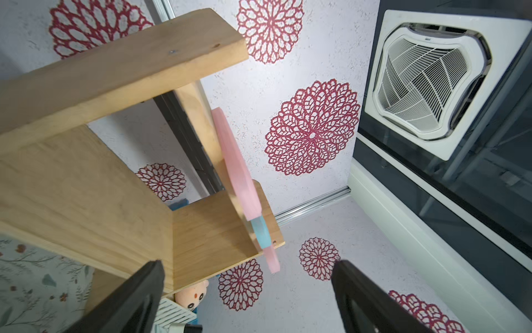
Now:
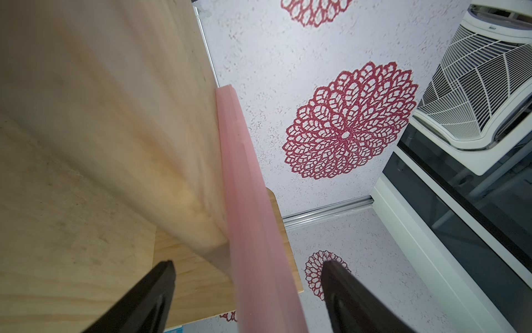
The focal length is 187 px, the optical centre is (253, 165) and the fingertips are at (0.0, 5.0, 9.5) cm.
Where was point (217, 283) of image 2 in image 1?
[224, 248]
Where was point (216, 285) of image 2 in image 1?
[224, 249]
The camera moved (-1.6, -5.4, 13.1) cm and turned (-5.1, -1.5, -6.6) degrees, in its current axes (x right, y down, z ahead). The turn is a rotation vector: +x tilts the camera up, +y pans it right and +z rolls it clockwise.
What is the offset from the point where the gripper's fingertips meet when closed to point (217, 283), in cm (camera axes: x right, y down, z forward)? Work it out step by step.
Match in image 1: (224, 248)
Lens distortion: small
Without the rotation = (224, 248) rotated by (5.1, 1.5, 6.6) degrees = (222, 225)
Disparity in y = 225 − 283 = -58 px
Pixels from centre = 225 − 165 = 60 px
Depth = (focal length × move down − pixels from centre × move ahead) ÷ disparity = (187 × (-5.4) − 60 × 13.1) ÷ (-58) = (-1009.8 − 786) ÷ (-58) = -1795.8 ÷ (-58) = 31.0 cm
Right of the camera ≈ -6.0 cm
Down from the camera ≈ 18.4 cm
Offset = (right, down, depth) − fingertips = (-6.0, 18.4, 31.0) − (0.0, 5.0, 9.5) = (-6.0, 13.4, 21.5) cm
Between the fingers? no
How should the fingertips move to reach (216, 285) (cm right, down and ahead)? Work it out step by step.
Match in image 1: (224, 249)
Lens distortion: small
Without the rotation = (224, 249) rotated by (5.1, 1.5, 6.6) degrees = (222, 226)
Disparity in y = 226 − 285 = -59 px
Pixels from centre = 226 − 165 = 61 px
Depth = (focal length × move down − pixels from centre × move ahead) ÷ disparity = (187 × (-5.4) − 61 × 13.1) ÷ (-59) = (-1009.8 − 799.1) ÷ (-59) = -1808.9 ÷ (-59) = 30.7 cm
Right of the camera ≈ -6.0 cm
Down from the camera ≈ 18.6 cm
Offset = (right, down, depth) − fingertips = (-6.0, 18.6, 30.7) − (0.0, 5.0, 9.5) = (-6.0, 13.6, 21.2) cm
Between the fingers? no
